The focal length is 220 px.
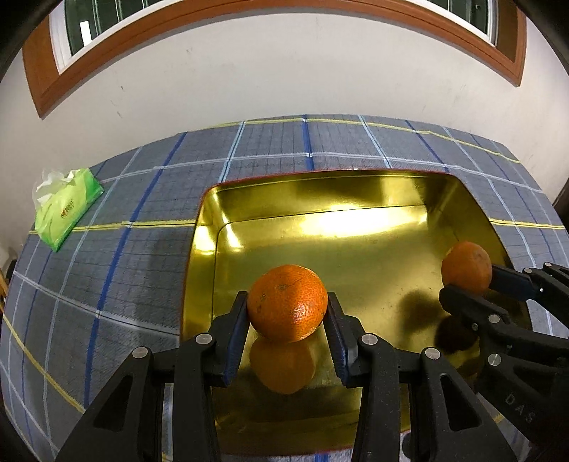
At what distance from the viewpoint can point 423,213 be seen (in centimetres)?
19.8

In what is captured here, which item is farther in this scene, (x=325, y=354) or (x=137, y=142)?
(x=137, y=142)

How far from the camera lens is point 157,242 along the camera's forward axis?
0.20 meters

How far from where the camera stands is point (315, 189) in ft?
0.58

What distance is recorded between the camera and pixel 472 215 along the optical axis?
0.489 ft

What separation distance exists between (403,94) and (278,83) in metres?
0.31

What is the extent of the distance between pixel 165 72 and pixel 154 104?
0.09 m

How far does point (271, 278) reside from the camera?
106 millimetres

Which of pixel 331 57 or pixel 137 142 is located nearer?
pixel 331 57

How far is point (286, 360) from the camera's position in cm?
10.5

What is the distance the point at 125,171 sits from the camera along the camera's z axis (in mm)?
289

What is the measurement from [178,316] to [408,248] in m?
0.21

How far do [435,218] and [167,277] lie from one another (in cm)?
27.3

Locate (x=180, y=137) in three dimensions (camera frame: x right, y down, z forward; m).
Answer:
(-0.189, -0.185, 0.327)

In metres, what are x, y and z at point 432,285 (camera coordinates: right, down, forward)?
(0.126, 0.038, 0.155)

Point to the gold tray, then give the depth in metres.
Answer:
[356,199], 0.191 metres

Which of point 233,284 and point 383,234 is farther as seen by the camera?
point 383,234

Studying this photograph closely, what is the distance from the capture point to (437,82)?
0.35 metres
